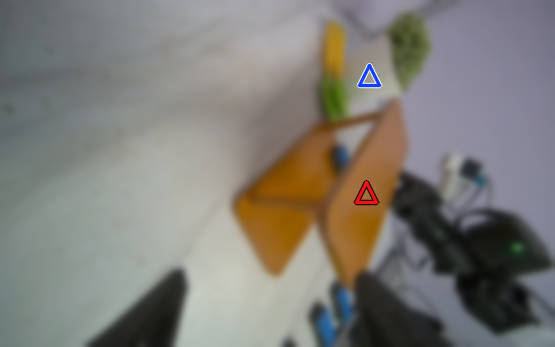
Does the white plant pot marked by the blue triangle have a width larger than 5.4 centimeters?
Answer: Yes.
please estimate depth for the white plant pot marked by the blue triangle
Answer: 43.9 centimeters.
